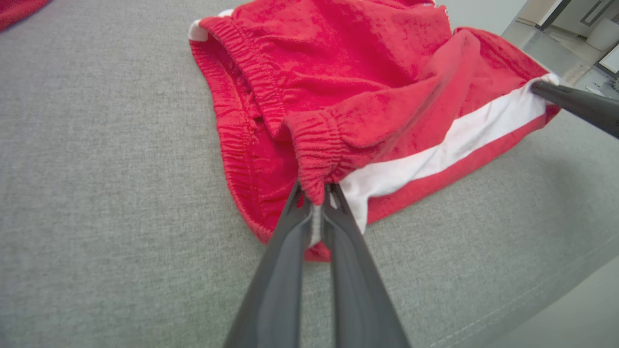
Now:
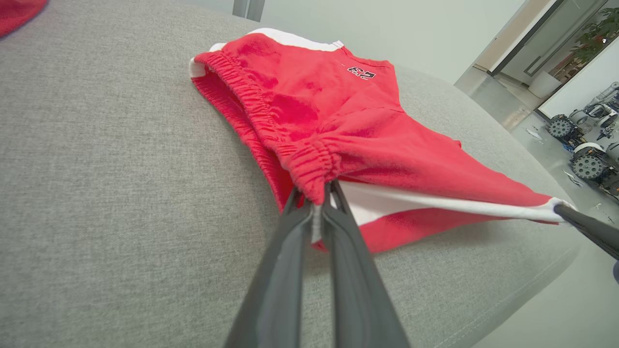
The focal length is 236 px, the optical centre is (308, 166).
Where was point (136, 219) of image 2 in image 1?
[153, 174]
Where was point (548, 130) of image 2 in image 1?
[612, 86]
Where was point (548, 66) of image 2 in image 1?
[610, 13]
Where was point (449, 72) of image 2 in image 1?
[492, 25]
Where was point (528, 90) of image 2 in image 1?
[586, 43]
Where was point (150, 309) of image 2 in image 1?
[170, 262]
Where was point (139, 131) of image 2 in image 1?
[153, 91]
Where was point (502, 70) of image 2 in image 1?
[553, 23]
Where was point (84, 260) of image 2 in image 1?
[103, 214]
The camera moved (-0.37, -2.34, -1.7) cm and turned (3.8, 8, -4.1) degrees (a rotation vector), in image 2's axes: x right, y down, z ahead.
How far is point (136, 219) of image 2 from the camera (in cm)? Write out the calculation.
Same point in image 1: (153, 174)
Lens distortion: small
Corrected for the turn = (153, 174) rotated by (-3.8, -8, 4.1) degrees = (99, 178)
Shift in y = 178 - 219 = -41 px
Pixels from centre = 178 - 166 = 12 px
Depth = (focal length * move down - pixels from centre * move ahead) / shift = (236 * (-2.34) - 12 * (-1.7)) / (-41) = (-552.24 - (-20.4)) / (-41) = -531.84 / (-41) = 13.0 cm
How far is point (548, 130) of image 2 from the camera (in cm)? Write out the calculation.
Same point in image 1: (612, 86)
Lens distortion: too large to triangulate
Estimated depth: about 273.2 cm
